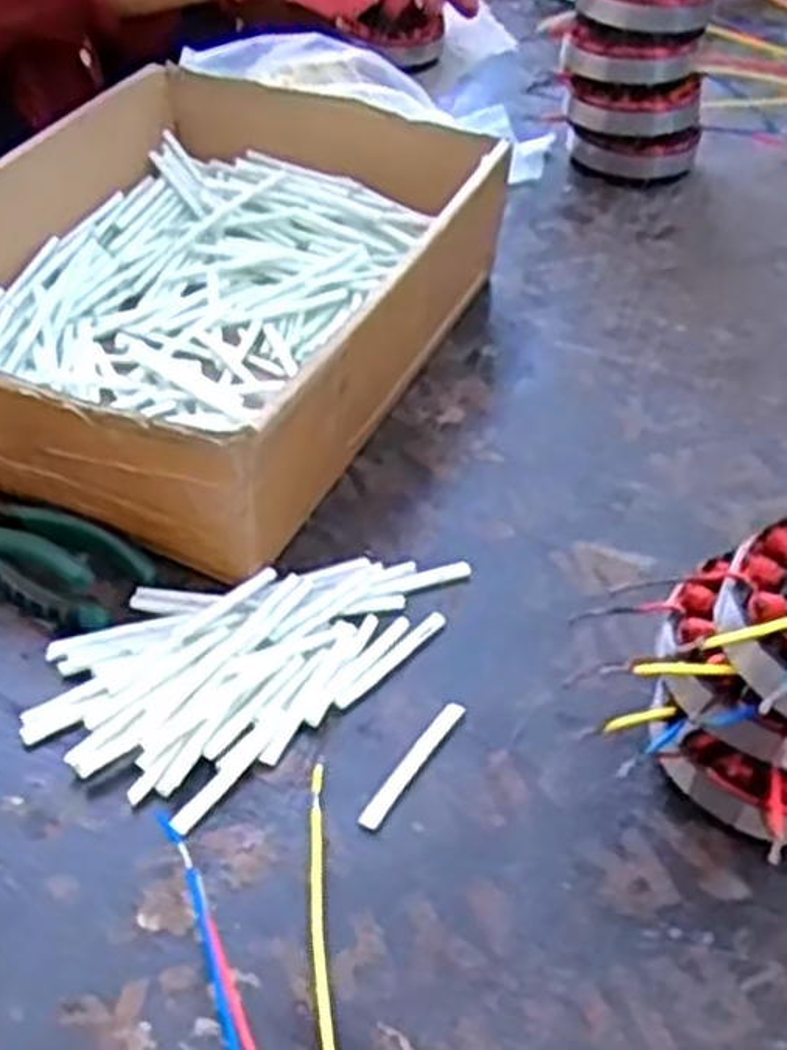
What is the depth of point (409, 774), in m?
0.442
